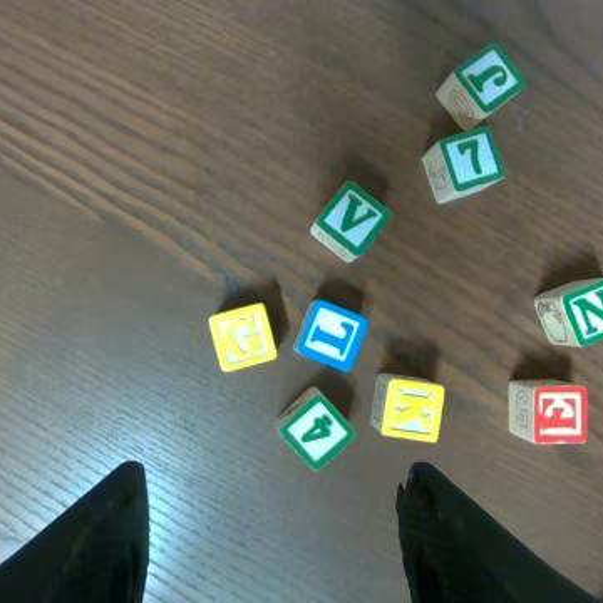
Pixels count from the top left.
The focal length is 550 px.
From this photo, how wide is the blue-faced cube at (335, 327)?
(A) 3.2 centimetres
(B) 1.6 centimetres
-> A
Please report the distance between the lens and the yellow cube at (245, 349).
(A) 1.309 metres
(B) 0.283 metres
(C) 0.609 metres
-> B
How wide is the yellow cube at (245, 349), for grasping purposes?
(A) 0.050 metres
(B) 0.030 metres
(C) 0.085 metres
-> B
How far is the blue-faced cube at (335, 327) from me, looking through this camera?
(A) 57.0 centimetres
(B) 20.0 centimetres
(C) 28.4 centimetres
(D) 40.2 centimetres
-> C
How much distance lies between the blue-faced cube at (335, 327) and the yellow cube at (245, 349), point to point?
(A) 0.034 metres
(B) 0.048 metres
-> B
